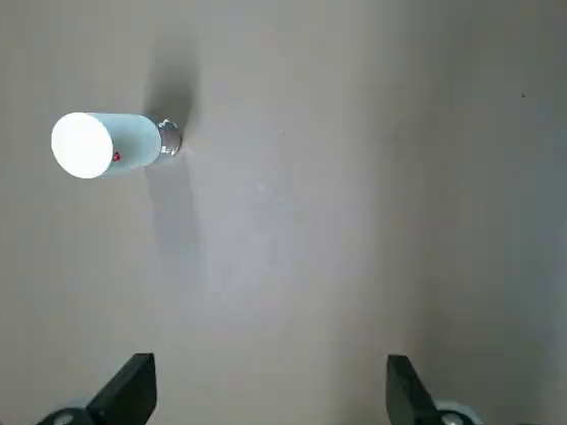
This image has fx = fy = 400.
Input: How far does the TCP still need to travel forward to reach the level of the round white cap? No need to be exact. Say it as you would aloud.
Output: Twenty-one centimetres
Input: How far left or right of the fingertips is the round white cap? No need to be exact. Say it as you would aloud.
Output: Left: nineteen centimetres
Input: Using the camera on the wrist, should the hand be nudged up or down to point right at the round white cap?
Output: Up
